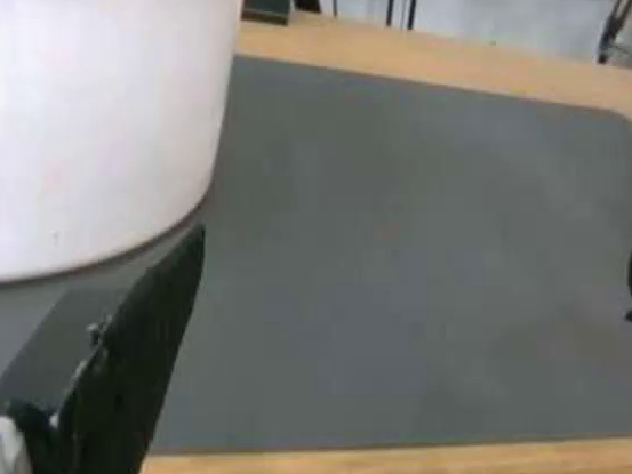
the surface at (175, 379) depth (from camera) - 0.18 m.
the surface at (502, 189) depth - 0.35 m.
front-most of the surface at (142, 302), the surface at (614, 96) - The surface at (142, 302).
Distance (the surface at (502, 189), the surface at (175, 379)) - 0.24 m.
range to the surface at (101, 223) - 0.22 m.
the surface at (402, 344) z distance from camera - 0.21 m.
